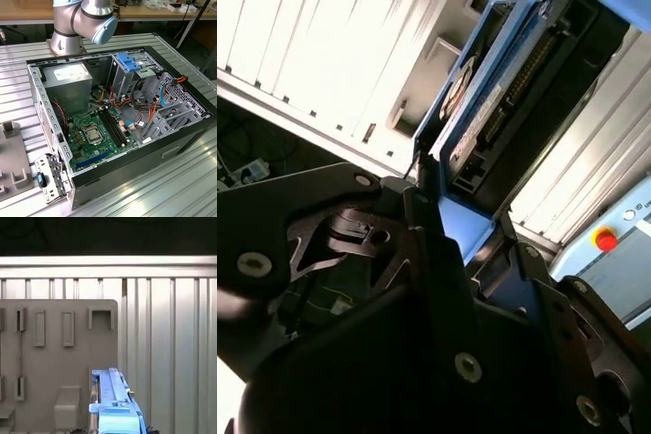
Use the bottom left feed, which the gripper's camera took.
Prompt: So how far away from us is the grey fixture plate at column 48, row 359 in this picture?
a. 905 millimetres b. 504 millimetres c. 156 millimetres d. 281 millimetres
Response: b. 504 millimetres

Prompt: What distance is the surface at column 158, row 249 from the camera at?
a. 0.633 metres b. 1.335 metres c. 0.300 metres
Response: b. 1.335 metres

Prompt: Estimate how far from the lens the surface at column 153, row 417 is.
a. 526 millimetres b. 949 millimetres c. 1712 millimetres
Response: a. 526 millimetres

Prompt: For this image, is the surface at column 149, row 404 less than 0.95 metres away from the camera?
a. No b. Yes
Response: b. Yes

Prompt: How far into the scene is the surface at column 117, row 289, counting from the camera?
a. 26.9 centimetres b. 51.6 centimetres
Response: b. 51.6 centimetres

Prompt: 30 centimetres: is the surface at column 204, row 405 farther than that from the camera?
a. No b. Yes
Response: b. Yes

